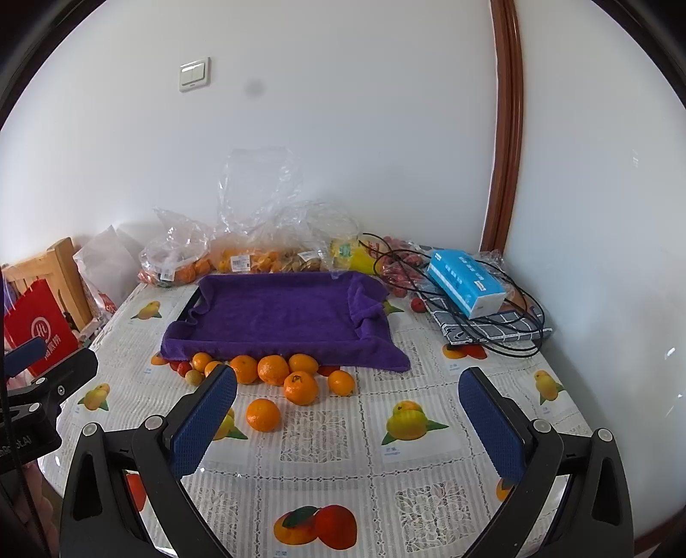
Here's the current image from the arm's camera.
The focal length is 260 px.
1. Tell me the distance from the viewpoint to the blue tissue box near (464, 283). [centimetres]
About 44.3 centimetres.
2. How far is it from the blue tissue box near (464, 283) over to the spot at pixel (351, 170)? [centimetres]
Roughly 37.3 centimetres in a straight line.
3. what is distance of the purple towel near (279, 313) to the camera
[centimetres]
Roughly 46.6 centimetres from the viewpoint.
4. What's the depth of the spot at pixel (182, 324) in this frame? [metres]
Approximately 0.387 metres.
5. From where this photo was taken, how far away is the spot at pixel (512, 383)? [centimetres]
The camera is 33.2 centimetres from the spot at pixel (512, 383).
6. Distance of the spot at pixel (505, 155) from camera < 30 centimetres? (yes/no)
No.
